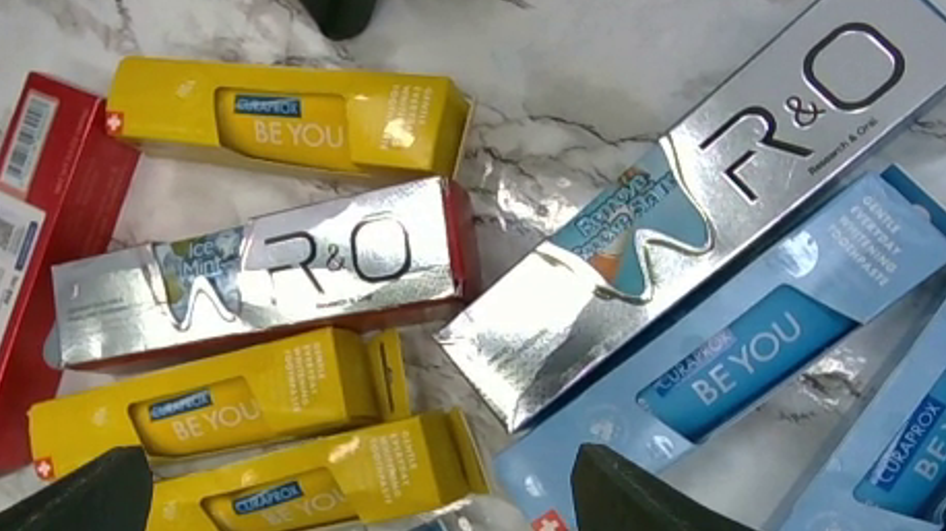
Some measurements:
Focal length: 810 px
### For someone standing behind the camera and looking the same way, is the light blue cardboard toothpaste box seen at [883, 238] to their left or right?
right

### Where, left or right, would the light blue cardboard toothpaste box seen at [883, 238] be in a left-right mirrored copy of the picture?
left

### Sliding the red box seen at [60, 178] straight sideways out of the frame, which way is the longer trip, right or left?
right

